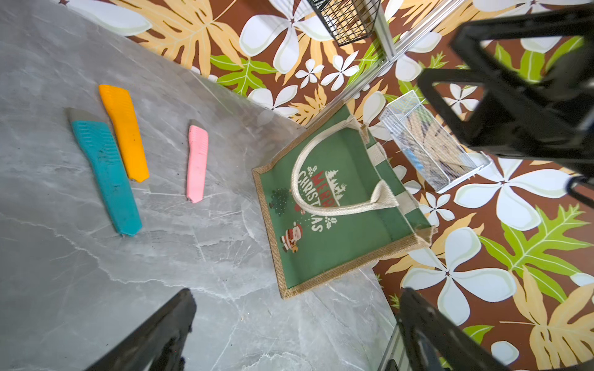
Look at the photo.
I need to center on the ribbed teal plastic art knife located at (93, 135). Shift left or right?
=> left
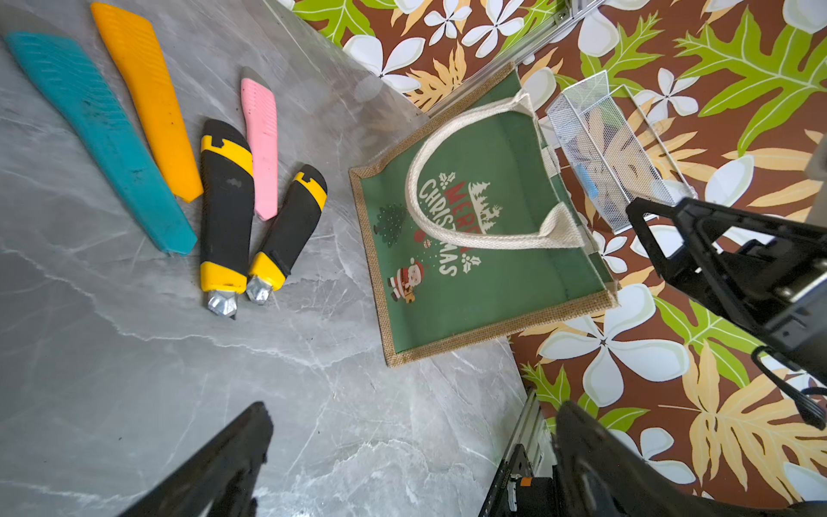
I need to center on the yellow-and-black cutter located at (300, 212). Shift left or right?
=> left
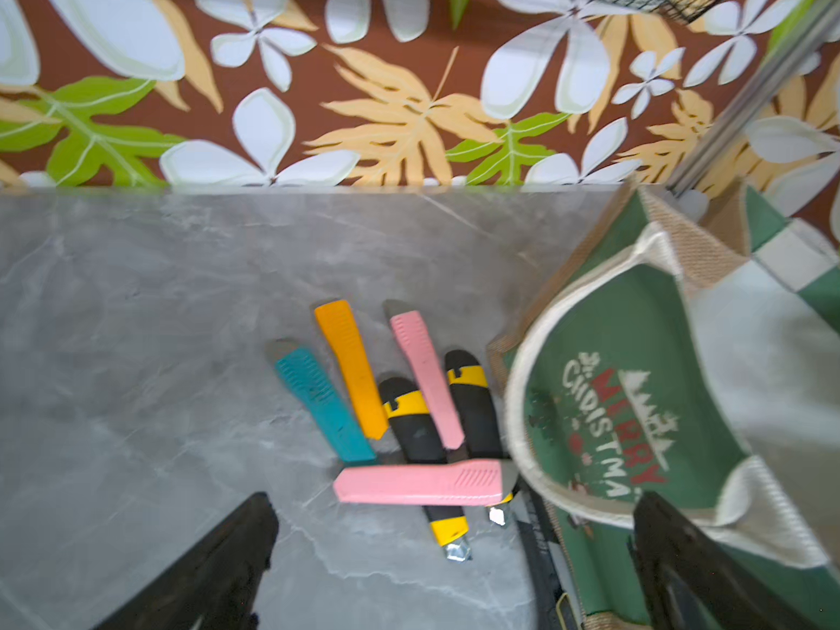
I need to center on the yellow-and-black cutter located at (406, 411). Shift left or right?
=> left
